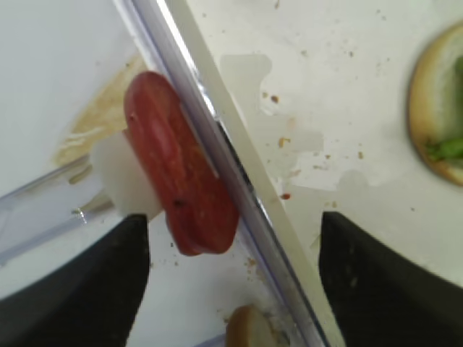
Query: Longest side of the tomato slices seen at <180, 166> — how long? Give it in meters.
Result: 0.09 meters.
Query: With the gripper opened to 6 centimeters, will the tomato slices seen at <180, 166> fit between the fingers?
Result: Yes.
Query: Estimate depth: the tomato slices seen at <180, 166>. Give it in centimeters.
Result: 15 centimeters.
